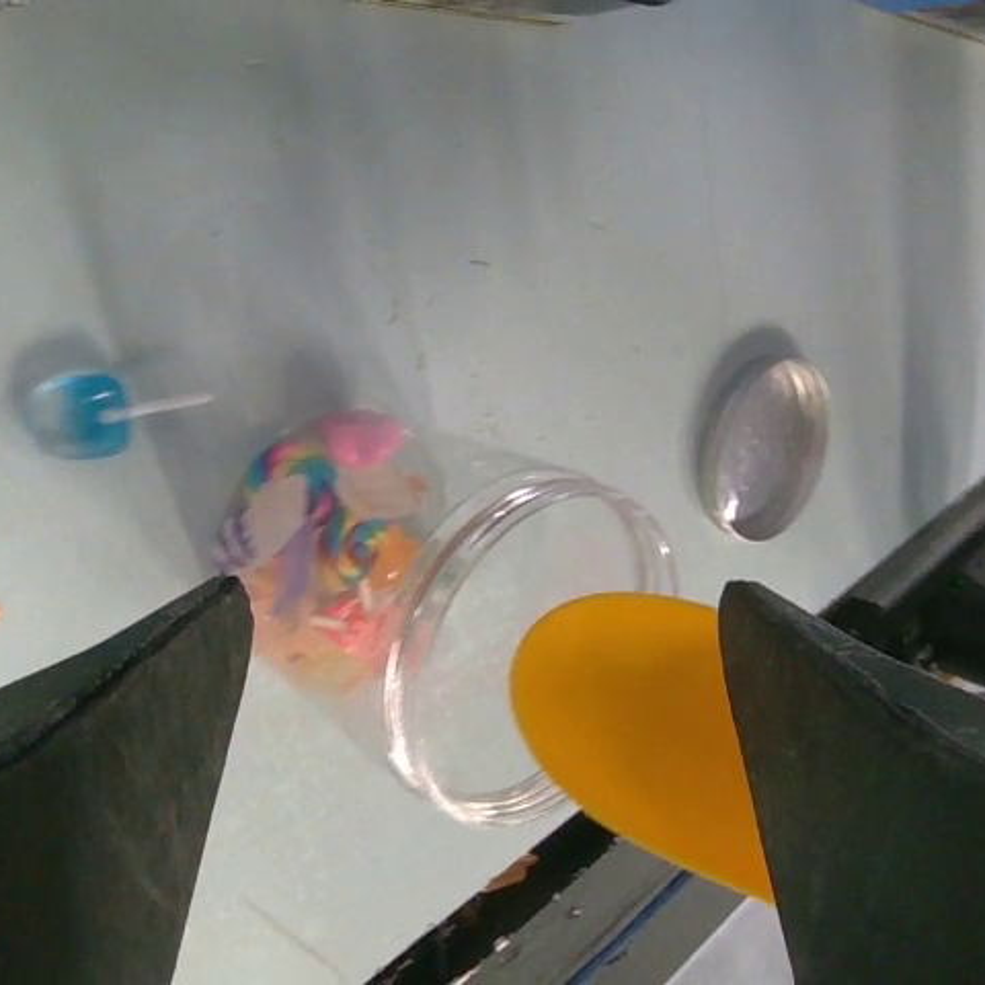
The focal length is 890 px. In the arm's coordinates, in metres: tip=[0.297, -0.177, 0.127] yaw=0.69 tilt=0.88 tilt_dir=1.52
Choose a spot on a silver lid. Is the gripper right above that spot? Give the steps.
Silver lid: pixel (766, 429)
Spot straight below the gripper: (203, 465)
Offset right in the image ≈ 0.266 m
Offset up in the image ≈ -0.025 m, ignoring height (the point only appears above the landing spot because of the viewpoint)
Image right, in the arm's axes = (cos(yaw), sin(yaw)) = (cos(0.69), sin(0.69)) = (0.771, 0.637)
Image up, in the arm's axes = (-sin(yaw), cos(yaw)) = (-0.637, 0.771)
Move = offset right × image right + offset up × image up = 0.266 × (0.771, 0.637) + (-0.025) × (-0.637, 0.771) = (0.221, 0.150) m
Goal = tip + move = (0.297, -0.177) + (0.221, 0.150) = (0.518, -0.027) m
Distance to move = √(0.221² + 0.150²) = 0.267 m
Lined up (within 0.02 m)? 0.267 ≥ 0.02, so no
